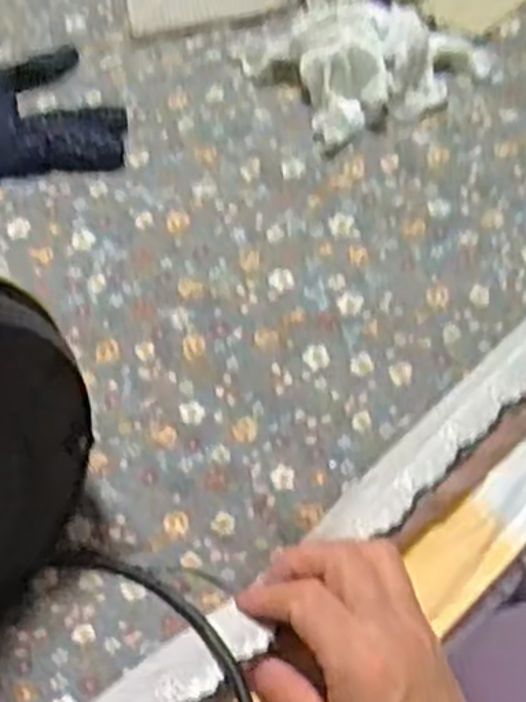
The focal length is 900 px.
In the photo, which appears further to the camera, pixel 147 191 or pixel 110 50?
pixel 110 50

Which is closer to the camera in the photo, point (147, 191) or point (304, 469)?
point (304, 469)

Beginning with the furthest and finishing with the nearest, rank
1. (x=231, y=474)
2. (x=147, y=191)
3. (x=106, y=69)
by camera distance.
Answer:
(x=106, y=69) > (x=147, y=191) > (x=231, y=474)

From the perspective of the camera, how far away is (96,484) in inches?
15.78

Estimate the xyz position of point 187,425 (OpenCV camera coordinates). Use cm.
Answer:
(-3.5, 3.5, 42.1)

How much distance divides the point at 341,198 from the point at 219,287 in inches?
3.37

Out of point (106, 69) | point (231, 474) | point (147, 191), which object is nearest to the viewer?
point (231, 474)

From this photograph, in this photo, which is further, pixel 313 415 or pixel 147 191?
pixel 147 191

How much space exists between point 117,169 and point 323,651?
27.6 centimetres

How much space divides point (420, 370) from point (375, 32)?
0.623 feet

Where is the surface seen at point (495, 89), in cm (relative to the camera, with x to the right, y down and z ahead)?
(12.7, -14.3, 53.7)

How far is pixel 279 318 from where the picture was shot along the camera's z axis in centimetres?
44.6

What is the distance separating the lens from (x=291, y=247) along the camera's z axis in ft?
1.54

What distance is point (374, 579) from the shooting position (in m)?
0.39

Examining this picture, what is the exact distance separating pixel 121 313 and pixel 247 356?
0.213 feet

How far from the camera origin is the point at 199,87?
530mm

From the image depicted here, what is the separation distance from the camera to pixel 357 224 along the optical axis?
481mm

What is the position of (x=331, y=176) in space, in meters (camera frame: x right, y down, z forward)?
(0.035, -0.090, 0.492)

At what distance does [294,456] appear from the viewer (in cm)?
42.7

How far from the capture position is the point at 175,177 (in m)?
0.49

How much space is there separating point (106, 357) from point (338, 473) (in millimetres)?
123

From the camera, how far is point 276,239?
47.1 centimetres

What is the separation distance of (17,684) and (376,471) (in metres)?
0.19
